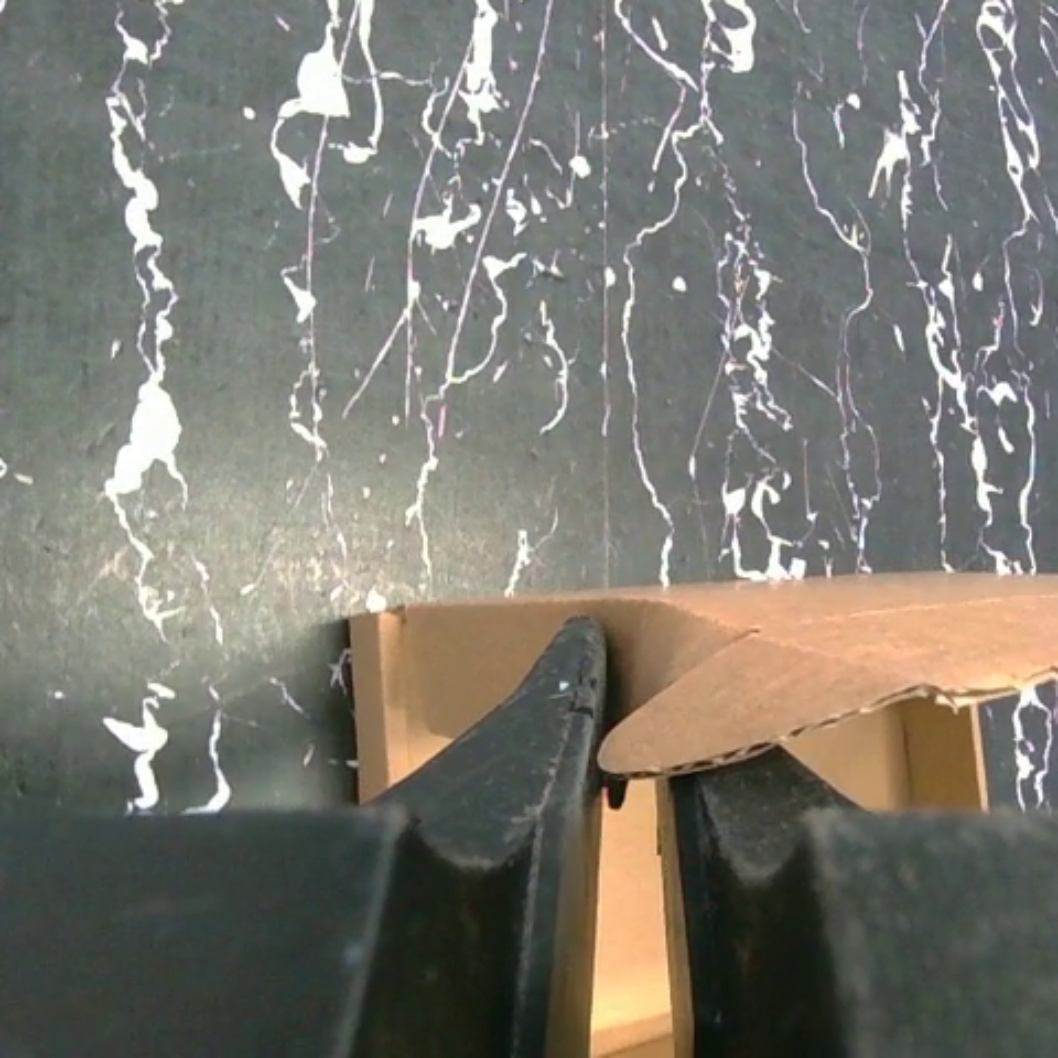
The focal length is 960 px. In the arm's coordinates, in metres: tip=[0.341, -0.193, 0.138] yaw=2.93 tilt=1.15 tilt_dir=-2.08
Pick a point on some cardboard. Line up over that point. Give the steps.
Cardboard: pixel (704, 704)
Where the gripper would land: (390, 672)
Offset right in the picture ≈ -0.015 m (measured in the arm's xy plane; from this camera angle, the point appears right of the landing spot)
Offset up in the picture ≈ -0.008 m
Picture right, in the arm's axes = (cos(yaw), sin(yaw)) = (cos(2.93), sin(2.93)) = (-0.978, 0.210)
Picture up, in the arm's axes = (-sin(yaw), cos(yaw)) = (-0.210, -0.978)
Move = offset right × picture right + offset up × picture up = -0.015 × (-0.978, 0.210) + (-0.008) × (-0.210, -0.978) = (0.016, 0.005) m
New position = tip + move = (0.341, -0.193) + (0.016, 0.005) = (0.357, -0.188) m
Length of the move = √(0.016² + 0.005²) = 0.017 m
Already lined up (within 0.02 m)? 0.017 < 0.02, so yes
